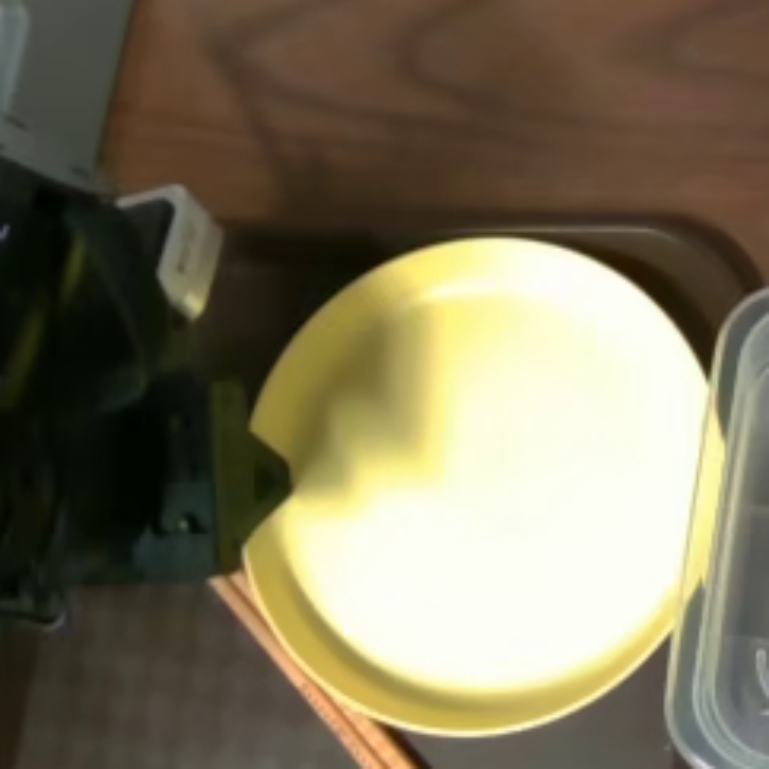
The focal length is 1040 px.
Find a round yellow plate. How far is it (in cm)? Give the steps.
Position in the image: (484, 421)
Edges: (421, 730), (516, 240)
Size in pixels = sqrt((516 - 421)^2 + (730 - 240)^2) = 499 px
Physical size: about 18.9 cm
Distance = focal length * physical size / size in pixels = 1040 * 18.9 / 499 = 39.4 cm
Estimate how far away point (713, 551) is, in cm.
26.2
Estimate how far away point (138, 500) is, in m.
0.312
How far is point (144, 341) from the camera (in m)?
0.274
